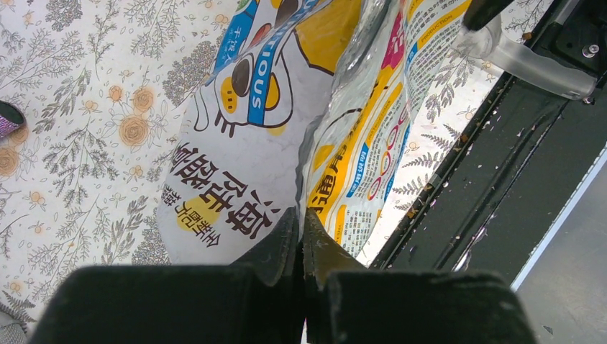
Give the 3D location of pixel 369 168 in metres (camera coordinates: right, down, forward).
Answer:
(0.041, -0.002, 0.194)

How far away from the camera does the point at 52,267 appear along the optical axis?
392mm

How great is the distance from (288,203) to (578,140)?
14.48 inches

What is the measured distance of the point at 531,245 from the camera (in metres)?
0.34

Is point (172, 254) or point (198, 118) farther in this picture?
point (198, 118)

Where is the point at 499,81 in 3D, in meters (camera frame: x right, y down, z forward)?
(0.228, -0.105, 0.356)

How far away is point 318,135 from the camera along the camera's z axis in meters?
0.12

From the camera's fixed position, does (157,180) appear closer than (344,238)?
No

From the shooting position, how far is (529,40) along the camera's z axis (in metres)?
0.35

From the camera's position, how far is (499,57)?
330mm

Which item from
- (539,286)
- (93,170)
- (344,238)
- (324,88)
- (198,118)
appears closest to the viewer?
(324,88)

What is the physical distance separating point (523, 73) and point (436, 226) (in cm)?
19.0

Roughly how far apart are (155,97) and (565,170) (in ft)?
1.62

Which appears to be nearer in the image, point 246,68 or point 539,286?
point 246,68

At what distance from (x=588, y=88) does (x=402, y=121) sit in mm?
257

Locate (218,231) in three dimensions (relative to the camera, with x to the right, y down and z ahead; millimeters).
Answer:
(-44, 31, 161)

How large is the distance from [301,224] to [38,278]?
0.45m

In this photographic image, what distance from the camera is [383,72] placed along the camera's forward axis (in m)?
0.15

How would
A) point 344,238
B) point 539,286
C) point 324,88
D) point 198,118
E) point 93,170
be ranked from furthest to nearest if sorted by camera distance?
point 93,170, point 539,286, point 198,118, point 344,238, point 324,88

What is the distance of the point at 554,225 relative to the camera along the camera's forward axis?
0.34 m

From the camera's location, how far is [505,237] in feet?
1.12

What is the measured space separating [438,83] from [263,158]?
0.28 meters

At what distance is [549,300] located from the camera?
334mm
